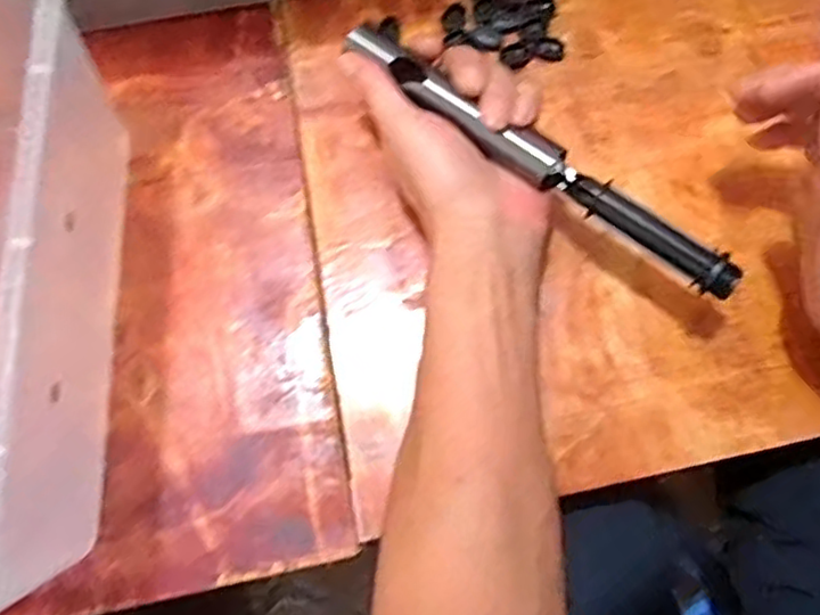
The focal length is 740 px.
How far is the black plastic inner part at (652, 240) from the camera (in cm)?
37.5
